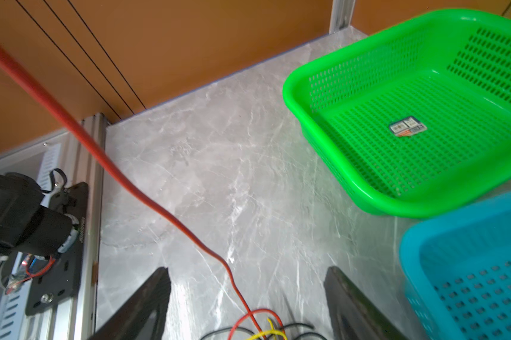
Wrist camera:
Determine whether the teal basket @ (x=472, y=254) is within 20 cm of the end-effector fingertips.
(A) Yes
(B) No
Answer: B
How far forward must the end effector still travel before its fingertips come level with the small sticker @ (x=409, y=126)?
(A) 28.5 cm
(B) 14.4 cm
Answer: A
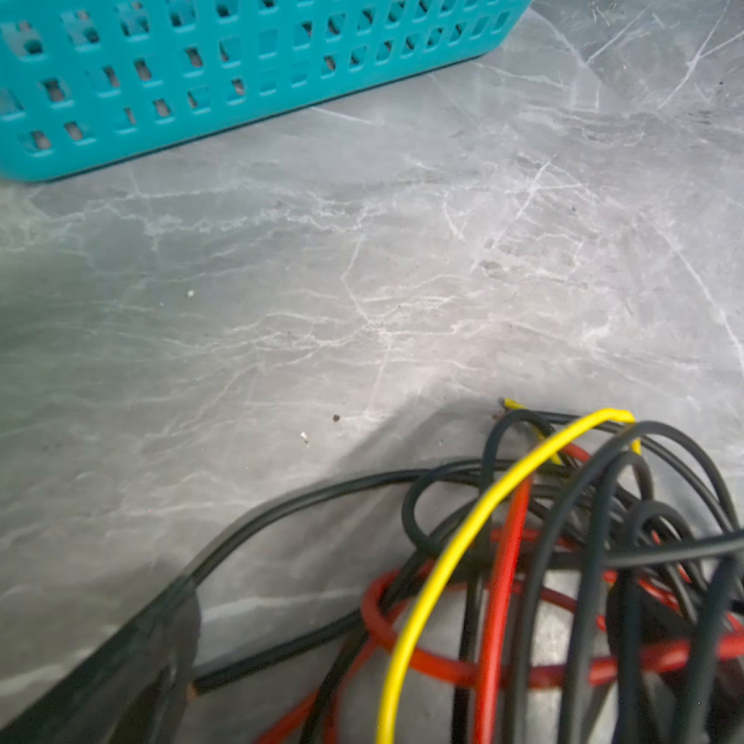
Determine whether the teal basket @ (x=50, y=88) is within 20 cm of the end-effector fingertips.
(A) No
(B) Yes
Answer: B
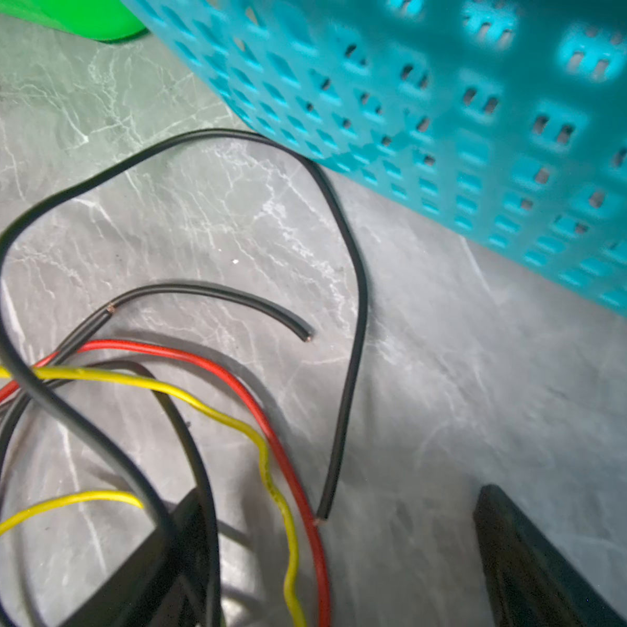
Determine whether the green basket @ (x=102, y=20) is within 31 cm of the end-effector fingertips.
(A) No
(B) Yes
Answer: B
